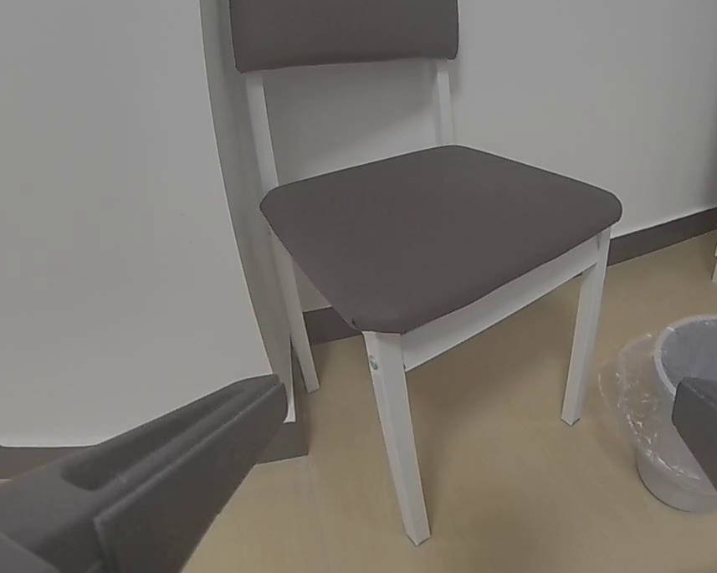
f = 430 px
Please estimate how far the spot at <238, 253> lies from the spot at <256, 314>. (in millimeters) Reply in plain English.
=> The segment joining the spot at <238, 253> and the spot at <256, 314> has a length of 102 mm.
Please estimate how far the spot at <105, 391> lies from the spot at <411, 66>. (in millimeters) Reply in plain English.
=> The segment joining the spot at <105, 391> and the spot at <411, 66> has a length of 731 mm.
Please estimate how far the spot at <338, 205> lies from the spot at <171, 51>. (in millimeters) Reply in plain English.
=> The segment joining the spot at <338, 205> and the spot at <171, 51> has a length of 267 mm.
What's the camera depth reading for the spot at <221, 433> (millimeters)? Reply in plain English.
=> The spot at <221, 433> is at a depth of 87 mm.
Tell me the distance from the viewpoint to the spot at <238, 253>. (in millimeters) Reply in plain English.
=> In this image, the depth of the spot at <238, 253> is roughly 555 mm.
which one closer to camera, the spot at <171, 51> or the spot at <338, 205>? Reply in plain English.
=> Of the spot at <171, 51> and the spot at <338, 205>, the one in front from the camera's view is the spot at <171, 51>.
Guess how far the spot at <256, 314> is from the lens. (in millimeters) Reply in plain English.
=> The spot at <256, 314> has a depth from the camera of 620 mm.
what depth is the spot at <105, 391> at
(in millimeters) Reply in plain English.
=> In camera coordinates, the spot at <105, 391> has a depth of 642 mm.
